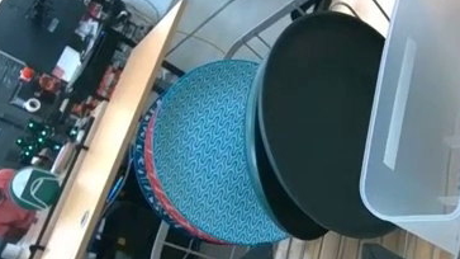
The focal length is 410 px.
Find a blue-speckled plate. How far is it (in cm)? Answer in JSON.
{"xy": [199, 144], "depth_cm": 44.8}
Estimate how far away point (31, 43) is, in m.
2.481
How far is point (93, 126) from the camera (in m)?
2.381
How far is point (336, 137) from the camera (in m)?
0.335
